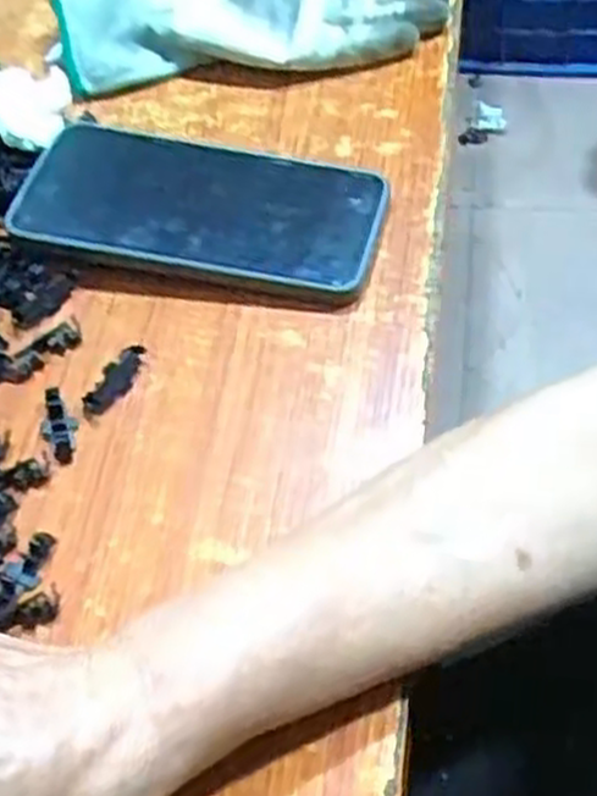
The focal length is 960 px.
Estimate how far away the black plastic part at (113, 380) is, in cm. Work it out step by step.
Edges: (144, 346), (86, 415)
Actual size parallel to the image plane ≈ 3.8 cm
Apparent size = √((144 − 86)² + (415 − 346)²) = 90 px
Distance from the camera = focal length × actual size / apparent size = 960 × 3.8 / 90 = 40.5 cm
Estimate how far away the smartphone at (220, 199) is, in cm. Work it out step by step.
Edges: (23, 180), (378, 241)
Actual size parallel to the image plane ≈ 16.7 cm
Apparent size = √((378 − 23)² + (241 − 180)²) = 360 px
Distance from the camera = focal length × actual size / apparent size = 960 × 16.7 / 360 = 44.5 cm
